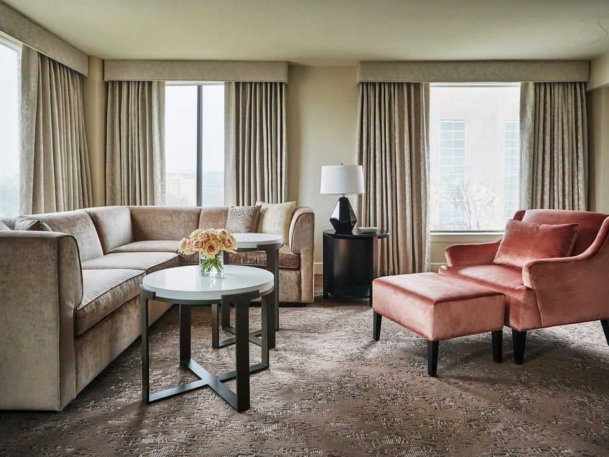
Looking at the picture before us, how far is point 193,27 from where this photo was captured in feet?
13.7

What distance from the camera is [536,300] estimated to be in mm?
2609

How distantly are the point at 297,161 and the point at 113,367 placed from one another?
3.47 m

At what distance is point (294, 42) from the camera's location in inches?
179

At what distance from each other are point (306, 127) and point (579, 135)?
10.3 feet

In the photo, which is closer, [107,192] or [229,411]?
[229,411]

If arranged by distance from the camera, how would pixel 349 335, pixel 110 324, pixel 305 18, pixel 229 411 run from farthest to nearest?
pixel 305 18
pixel 349 335
pixel 110 324
pixel 229 411

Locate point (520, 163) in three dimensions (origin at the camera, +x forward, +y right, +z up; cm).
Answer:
(540, 253, 76)

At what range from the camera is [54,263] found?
76.8 inches

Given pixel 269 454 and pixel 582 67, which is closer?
pixel 269 454

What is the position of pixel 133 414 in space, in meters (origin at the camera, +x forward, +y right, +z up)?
(2.00, -0.74, -0.81)

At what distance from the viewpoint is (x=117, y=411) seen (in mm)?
2031

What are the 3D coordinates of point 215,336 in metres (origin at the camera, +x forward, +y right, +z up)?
(2.83, -0.55, -0.66)

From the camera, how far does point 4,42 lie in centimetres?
388

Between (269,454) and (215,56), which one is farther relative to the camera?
(215,56)

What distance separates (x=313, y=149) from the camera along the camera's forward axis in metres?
5.48

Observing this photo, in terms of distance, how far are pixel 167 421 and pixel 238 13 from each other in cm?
321

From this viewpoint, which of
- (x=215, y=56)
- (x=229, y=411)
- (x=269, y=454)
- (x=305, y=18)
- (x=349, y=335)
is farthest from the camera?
(x=215, y=56)

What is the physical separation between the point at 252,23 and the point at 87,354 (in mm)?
3100

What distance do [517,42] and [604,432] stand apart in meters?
3.91

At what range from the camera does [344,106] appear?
5.46m

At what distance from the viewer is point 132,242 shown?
4582mm

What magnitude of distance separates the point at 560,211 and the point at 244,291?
93.0 inches
